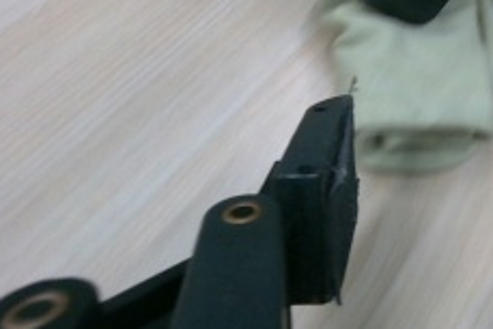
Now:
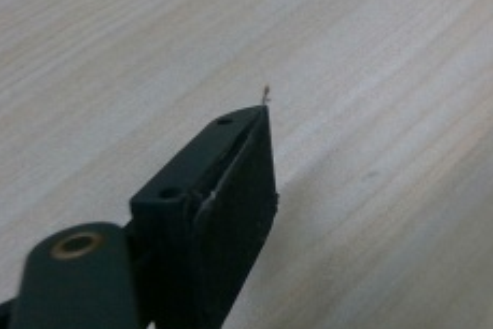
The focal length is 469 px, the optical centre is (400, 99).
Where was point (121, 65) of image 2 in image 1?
out of view
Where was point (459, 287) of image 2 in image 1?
out of view
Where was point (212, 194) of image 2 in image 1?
on the gripper
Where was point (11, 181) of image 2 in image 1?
out of view
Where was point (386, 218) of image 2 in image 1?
out of view
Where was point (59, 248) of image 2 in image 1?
on the gripper
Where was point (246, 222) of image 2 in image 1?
on the gripper
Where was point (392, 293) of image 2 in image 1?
out of view
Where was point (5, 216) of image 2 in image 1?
out of view
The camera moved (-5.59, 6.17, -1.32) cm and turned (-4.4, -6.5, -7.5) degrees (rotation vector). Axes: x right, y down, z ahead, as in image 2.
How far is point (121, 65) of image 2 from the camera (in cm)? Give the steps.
In image 1: out of view, so can't triangulate
Estimated depth ~ 12.6 cm
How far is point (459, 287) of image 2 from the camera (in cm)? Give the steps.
In image 1: out of view, so can't triangulate
Estimated depth ~ 11.0 cm
